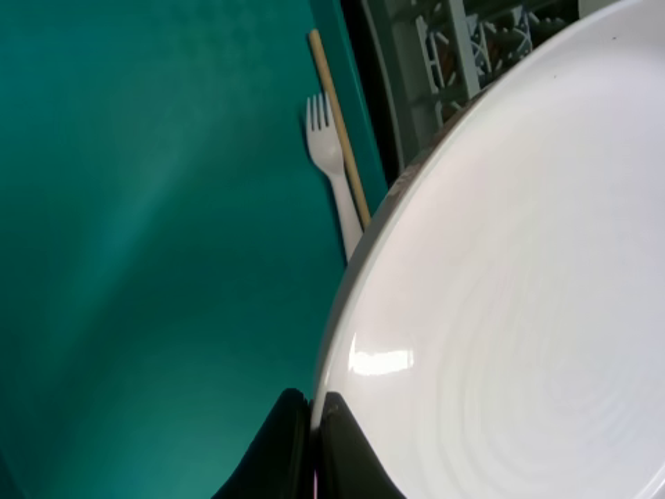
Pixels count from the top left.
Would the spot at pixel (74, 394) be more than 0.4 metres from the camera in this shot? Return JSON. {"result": false}
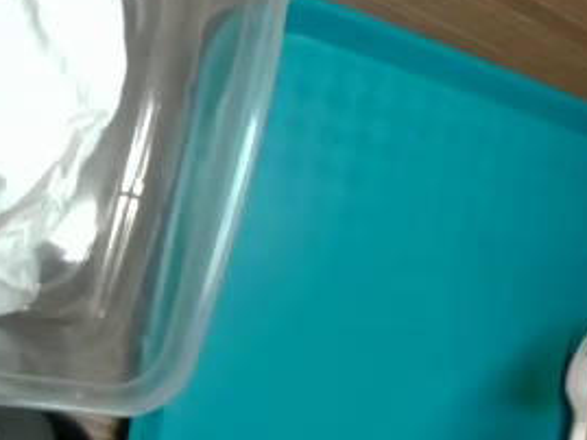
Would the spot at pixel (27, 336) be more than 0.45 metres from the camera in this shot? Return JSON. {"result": false}
